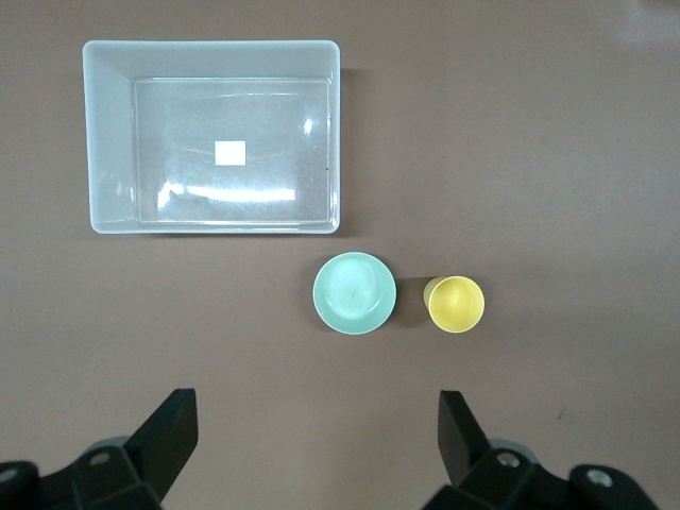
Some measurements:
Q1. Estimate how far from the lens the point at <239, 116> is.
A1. 61.3 cm

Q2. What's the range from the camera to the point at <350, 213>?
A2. 62.8 cm

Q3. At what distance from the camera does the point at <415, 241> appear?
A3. 63.3 cm

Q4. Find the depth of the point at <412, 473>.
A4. 66.3 cm

